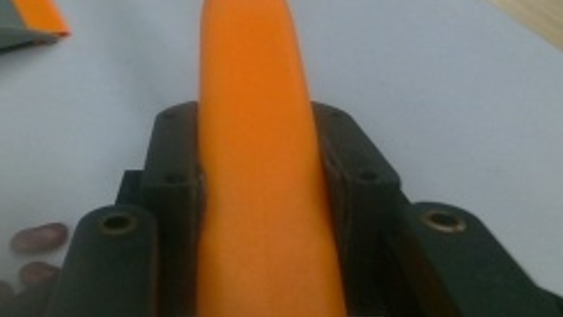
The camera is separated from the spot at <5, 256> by 5.4 inches.
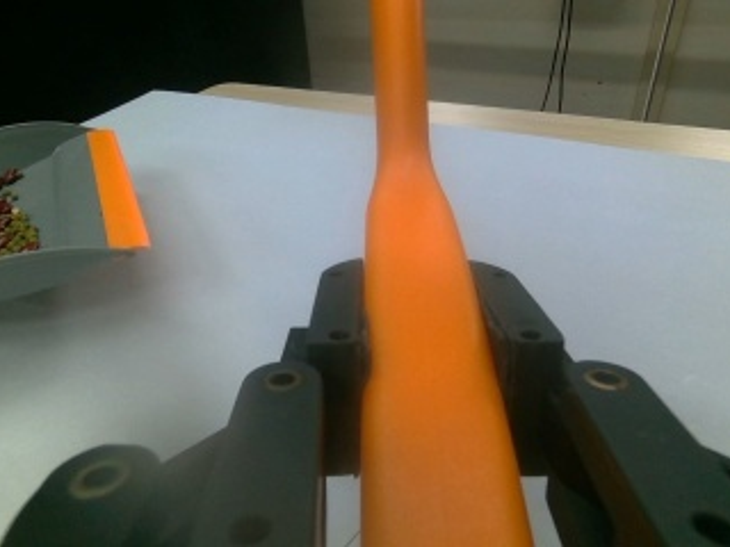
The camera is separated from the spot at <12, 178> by 12.8 inches.
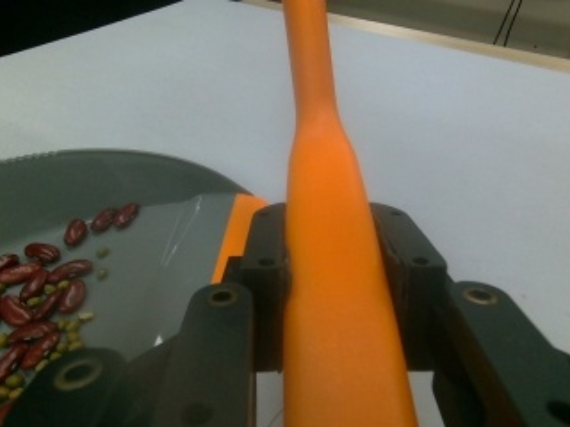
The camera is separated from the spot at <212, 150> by 9.5 inches.
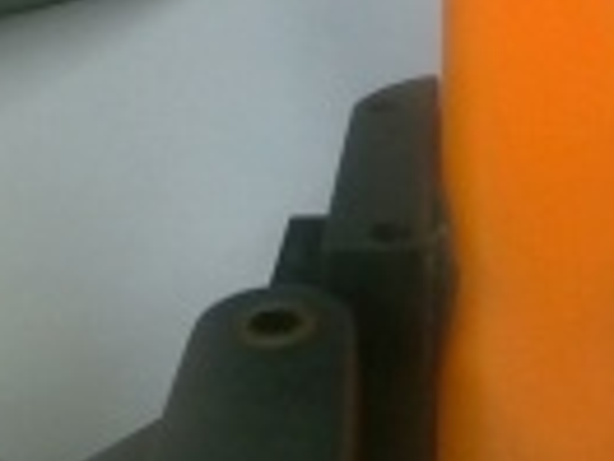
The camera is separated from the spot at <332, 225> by 3.2 inches.
